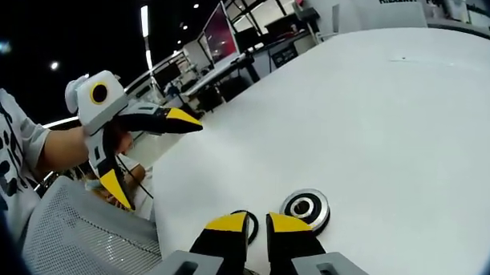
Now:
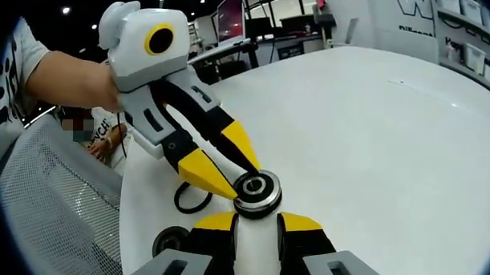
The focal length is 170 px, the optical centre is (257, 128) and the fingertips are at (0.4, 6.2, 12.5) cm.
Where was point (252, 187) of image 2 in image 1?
[299, 209]
